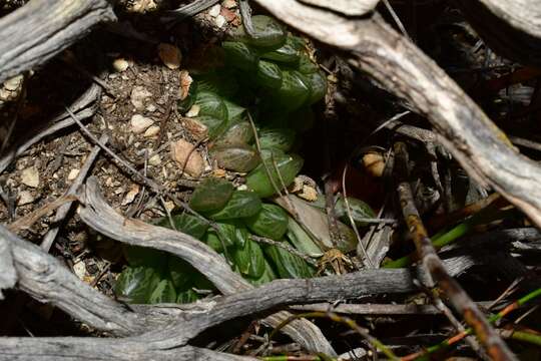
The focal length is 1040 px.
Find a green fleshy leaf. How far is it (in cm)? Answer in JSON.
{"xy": [284, 169], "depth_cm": 38.2}
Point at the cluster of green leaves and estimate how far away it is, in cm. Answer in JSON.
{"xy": [223, 240], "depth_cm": 36.8}
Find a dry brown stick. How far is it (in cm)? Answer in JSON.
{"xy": [70, 192], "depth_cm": 35.0}
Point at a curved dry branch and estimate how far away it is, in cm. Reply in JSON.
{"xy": [191, 256], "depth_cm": 34.0}
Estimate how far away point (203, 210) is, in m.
0.365
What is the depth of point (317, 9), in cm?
28.8
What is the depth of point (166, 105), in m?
0.375
